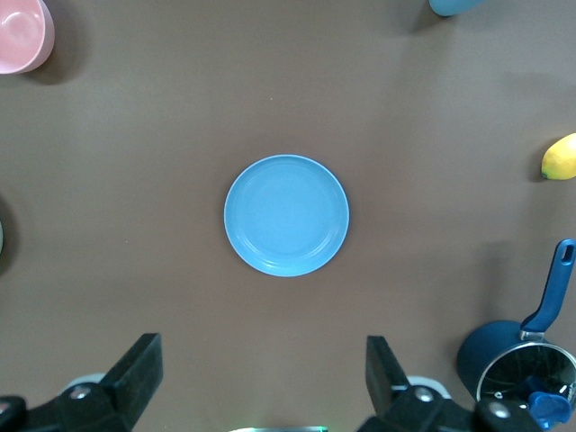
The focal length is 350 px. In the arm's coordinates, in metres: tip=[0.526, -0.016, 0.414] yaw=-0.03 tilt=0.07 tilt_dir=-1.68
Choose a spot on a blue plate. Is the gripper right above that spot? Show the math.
Blue plate: pixel (286, 216)
Where the gripper would land: (282, 206)
Error right in the image ~ 0.007 m
Error up in the image ~ -0.017 m
Image right, in the arm's axes = (cos(yaw), sin(yaw)) = (cos(-0.03), sin(-0.03)) = (1.000, -0.030)
Image up, in the arm's axes = (-sin(yaw), cos(yaw)) = (0.030, 1.000)
Move = error right * image right + error up * image up = 0.007 * (1.000, -0.030) + (-0.017) * (0.030, 1.000) = (0.006, -0.017) m
Goal = tip + move = (0.526, -0.016) + (0.006, -0.017) = (0.532, -0.033) m
Length of the move = sqrt(0.006**2 + (-0.017)**2) = 0.018 m
Lined up (within 0.02 m)? 0.018 < 0.02, so yes
